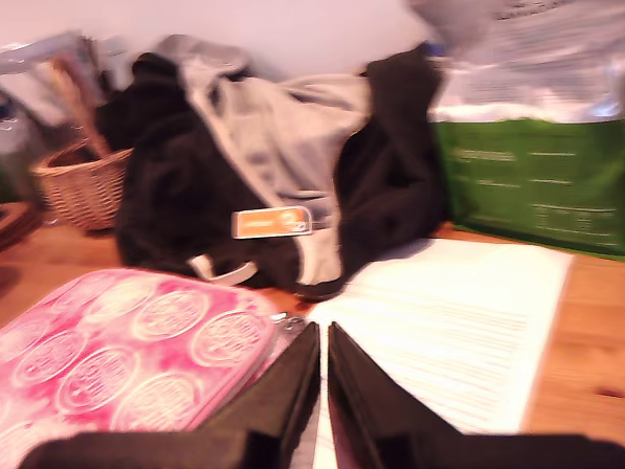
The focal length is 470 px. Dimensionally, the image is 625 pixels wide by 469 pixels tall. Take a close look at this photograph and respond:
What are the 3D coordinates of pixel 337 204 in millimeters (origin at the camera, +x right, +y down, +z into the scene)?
(29, -35, 552)

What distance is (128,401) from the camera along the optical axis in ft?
0.945

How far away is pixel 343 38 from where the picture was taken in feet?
2.440

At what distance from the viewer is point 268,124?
0.599 m

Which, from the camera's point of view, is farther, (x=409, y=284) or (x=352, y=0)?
(x=352, y=0)

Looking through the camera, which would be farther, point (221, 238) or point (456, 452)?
point (221, 238)

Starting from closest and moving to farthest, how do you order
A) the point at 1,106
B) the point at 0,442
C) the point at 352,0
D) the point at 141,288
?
the point at 0,442, the point at 141,288, the point at 352,0, the point at 1,106

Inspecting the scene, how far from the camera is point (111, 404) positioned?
0.290 meters

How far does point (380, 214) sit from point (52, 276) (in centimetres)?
50.1

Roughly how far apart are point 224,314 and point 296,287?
16.6cm

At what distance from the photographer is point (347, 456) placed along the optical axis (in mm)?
97

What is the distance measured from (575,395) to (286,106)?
45.0 centimetres

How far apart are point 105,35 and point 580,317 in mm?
999

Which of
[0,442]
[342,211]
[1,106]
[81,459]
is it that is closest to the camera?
[81,459]

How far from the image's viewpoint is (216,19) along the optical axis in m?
0.843

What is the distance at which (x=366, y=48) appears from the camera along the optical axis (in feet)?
2.411

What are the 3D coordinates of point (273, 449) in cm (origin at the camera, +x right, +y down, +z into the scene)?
(-0.6, 3.1, 6.9)

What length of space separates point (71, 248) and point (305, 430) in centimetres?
76.8

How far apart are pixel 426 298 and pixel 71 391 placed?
0.302 meters

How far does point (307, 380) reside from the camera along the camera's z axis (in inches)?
3.84

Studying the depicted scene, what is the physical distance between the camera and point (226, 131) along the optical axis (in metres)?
0.622

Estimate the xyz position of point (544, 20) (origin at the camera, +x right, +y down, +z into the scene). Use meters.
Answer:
(0.190, -0.175, 0.389)

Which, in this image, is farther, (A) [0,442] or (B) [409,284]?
(B) [409,284]
